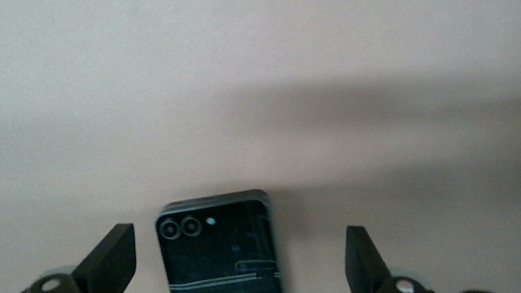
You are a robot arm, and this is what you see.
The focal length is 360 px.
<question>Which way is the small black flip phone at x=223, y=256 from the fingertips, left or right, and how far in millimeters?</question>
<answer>left 15 mm</answer>
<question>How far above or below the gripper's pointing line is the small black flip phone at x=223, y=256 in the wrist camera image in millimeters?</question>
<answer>down 38 mm</answer>
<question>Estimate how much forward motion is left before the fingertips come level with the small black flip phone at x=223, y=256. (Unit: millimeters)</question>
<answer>48 mm</answer>
